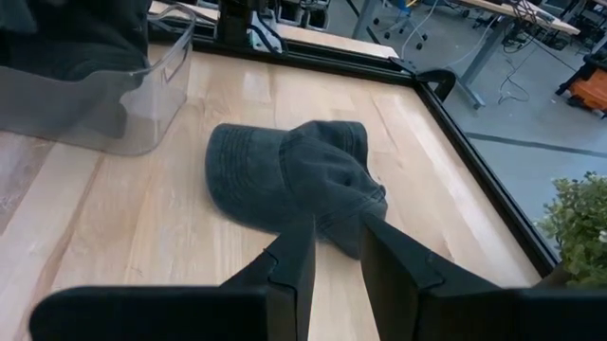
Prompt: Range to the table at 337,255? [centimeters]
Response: It's about 30.8 centimeters away.

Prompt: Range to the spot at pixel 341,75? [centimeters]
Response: It's about 57.8 centimeters away.

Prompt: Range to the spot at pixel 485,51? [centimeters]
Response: It's about 268.8 centimeters away.

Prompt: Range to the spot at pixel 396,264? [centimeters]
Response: It's about 7.0 centimeters away.

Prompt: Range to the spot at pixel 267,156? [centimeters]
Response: It's about 31.8 centimeters away.

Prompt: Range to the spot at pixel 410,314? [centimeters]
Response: It's about 6.4 centimeters away.

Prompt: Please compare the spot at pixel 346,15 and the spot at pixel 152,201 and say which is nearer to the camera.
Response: That's the spot at pixel 152,201.

